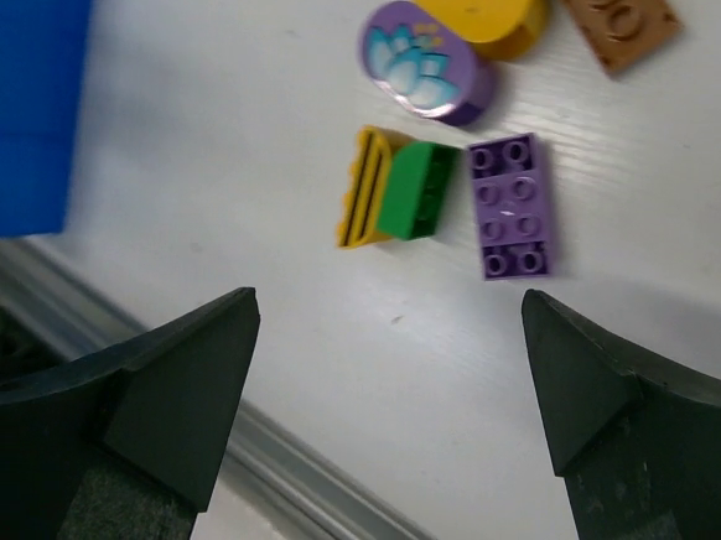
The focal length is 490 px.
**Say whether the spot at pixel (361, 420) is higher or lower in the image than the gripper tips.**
lower

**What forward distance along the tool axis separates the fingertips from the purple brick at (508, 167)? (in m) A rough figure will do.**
0.08 m

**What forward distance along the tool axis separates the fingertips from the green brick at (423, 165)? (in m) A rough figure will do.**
0.09 m

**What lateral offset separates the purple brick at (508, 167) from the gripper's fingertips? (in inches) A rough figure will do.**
right 2 in

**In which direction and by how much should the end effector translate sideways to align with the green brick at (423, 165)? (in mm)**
right 12 mm

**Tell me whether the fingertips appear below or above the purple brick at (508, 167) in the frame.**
below

